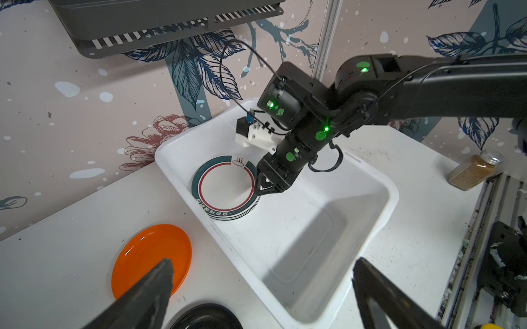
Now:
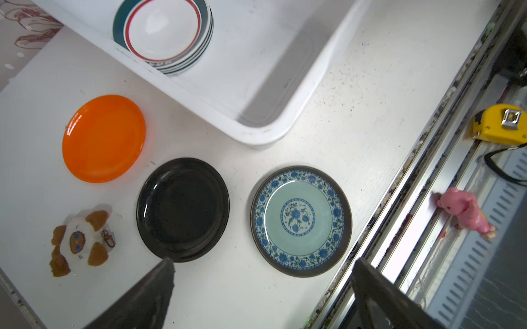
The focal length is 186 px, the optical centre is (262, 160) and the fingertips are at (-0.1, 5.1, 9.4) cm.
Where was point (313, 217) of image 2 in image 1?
out of view
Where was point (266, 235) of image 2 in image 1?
out of view
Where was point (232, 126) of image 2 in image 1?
[278, 310]
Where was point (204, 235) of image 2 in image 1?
out of view
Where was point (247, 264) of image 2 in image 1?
out of view
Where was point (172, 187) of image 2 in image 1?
out of view
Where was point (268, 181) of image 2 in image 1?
out of view
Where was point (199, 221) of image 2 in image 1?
out of view
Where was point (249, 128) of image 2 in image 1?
[296, 322]
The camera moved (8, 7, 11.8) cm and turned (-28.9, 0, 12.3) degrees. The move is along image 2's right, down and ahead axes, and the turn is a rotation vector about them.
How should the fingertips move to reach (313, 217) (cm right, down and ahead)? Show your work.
In image 1: out of view, so can't triangulate
Depth by eye ≈ 29.2 cm
Right of the camera ≈ 8.1 cm
Down from the camera ≈ 8.4 cm
From the fingertips = (right, down, depth) - fingertips = (8.1, 8.4, 29.2) - (-0.1, 5.1, 9.4) = (8.2, 3.3, 19.8) cm
Between the fingers? no
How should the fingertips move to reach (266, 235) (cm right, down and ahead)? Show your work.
In image 1: out of view, so can't triangulate
Depth by eye ≈ 29.0 cm
Right of the camera ≈ 0.6 cm
Down from the camera ≈ 11.0 cm
From the fingertips = (right, down, depth) - fingertips = (0.6, 11.0, 29.0) - (-0.1, 5.1, 9.4) = (0.7, 5.9, 19.6) cm
Between the fingers? no
